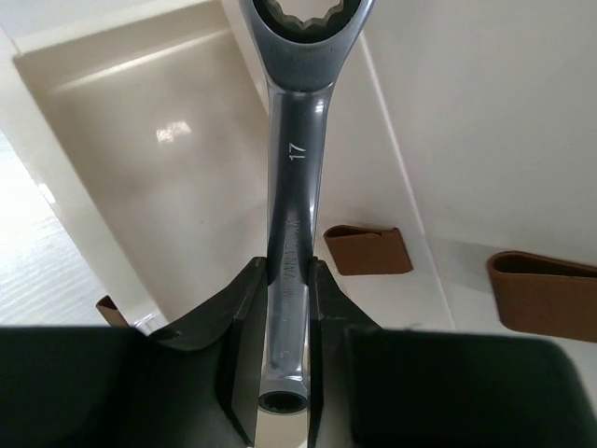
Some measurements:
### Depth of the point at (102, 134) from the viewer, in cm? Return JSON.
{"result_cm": 20.6}

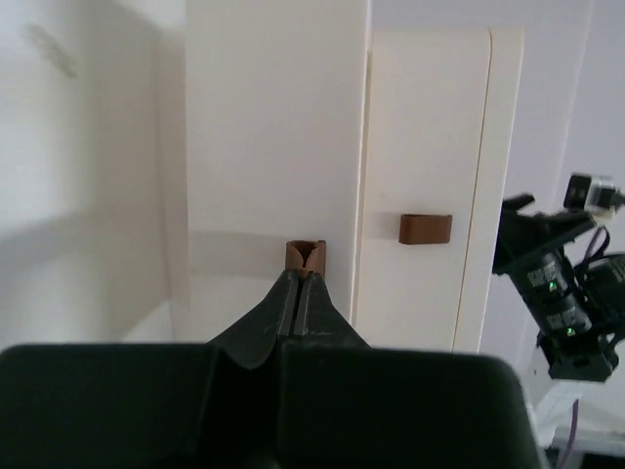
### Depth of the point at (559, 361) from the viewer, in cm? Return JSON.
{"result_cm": 44.4}

